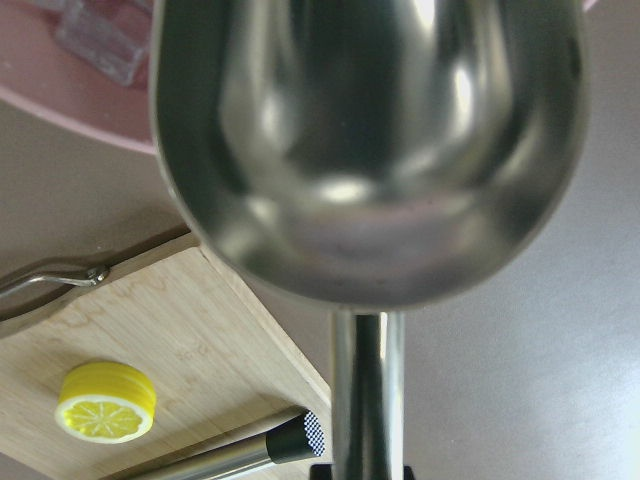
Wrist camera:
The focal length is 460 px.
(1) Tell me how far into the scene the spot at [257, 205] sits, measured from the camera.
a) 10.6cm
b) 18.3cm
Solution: a
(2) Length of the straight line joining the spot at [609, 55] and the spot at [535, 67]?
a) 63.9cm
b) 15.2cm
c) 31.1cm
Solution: b
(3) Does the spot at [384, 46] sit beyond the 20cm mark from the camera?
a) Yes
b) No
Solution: b
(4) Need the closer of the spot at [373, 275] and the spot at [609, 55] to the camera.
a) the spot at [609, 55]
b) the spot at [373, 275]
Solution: b
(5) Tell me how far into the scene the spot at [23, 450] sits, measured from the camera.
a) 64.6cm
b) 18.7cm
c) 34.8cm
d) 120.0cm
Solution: c
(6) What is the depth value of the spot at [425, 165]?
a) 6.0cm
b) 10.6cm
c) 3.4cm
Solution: b
